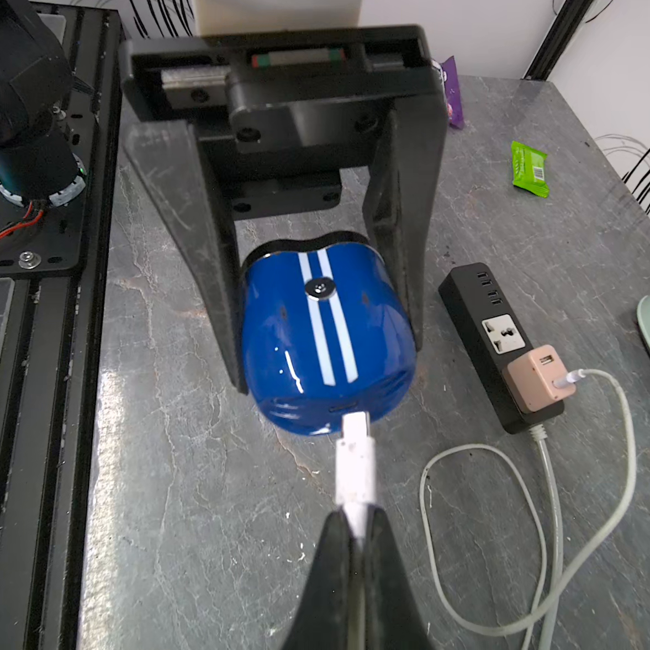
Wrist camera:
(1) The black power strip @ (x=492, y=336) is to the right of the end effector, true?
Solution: yes
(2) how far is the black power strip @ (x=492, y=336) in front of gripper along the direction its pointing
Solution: 249 millimeters
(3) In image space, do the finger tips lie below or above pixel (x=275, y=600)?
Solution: above
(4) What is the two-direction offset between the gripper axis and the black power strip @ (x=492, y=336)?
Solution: right by 129 millimeters, then down by 86 millimeters
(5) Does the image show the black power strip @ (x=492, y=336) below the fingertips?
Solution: no
